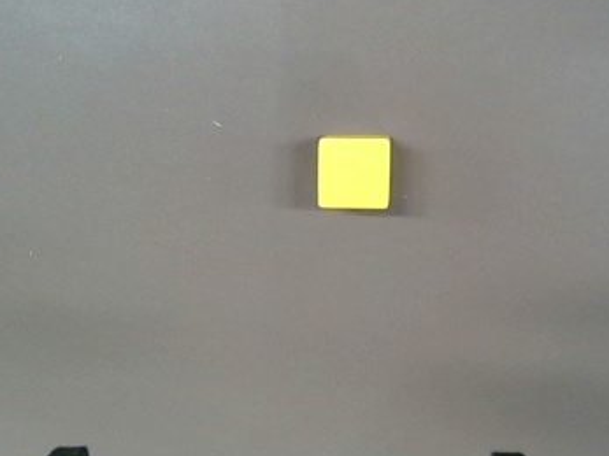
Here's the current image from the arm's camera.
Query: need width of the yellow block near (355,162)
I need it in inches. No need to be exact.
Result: Best guess: 2 in.
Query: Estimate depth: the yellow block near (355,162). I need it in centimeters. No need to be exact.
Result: Maybe 47 cm.
